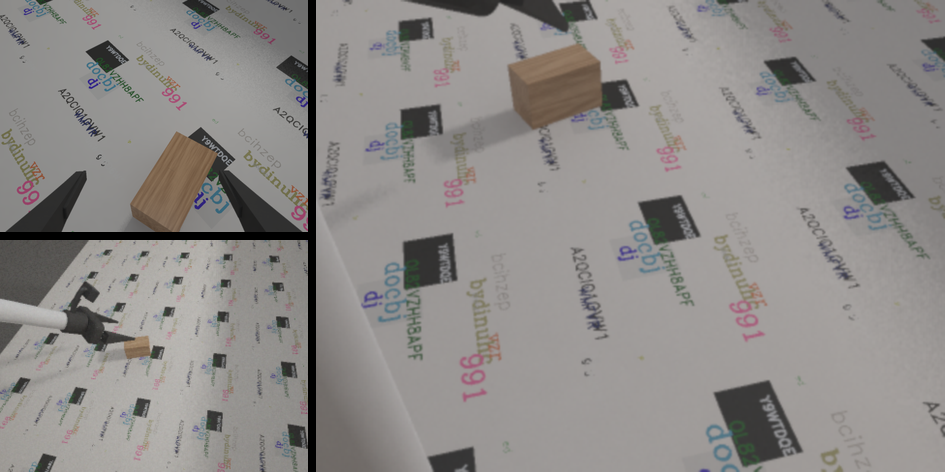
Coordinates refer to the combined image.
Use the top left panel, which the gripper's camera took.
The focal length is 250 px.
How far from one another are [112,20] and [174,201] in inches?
12.61

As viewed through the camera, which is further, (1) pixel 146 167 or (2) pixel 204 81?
(2) pixel 204 81

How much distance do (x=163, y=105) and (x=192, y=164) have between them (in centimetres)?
11.4

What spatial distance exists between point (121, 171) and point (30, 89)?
0.169 m

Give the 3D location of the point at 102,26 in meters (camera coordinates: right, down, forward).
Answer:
(-0.083, -0.146, 0.401)

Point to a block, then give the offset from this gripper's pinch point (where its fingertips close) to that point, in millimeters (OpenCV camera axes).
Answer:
(172, 184), offset (17, 19, 44)

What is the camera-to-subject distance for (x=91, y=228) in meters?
0.238

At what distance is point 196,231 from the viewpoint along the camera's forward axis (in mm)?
239

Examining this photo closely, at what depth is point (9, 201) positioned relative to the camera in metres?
0.249

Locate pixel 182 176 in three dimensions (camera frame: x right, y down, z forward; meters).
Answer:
(0.025, 0.052, 0.216)

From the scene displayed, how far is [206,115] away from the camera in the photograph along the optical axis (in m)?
0.313

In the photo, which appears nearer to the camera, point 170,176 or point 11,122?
point 170,176

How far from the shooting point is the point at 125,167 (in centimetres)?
27.2

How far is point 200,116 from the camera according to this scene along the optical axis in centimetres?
31.2

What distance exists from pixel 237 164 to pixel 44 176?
213 mm

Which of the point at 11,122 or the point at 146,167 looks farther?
the point at 11,122

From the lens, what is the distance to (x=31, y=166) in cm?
27.0

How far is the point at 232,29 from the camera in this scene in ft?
1.331
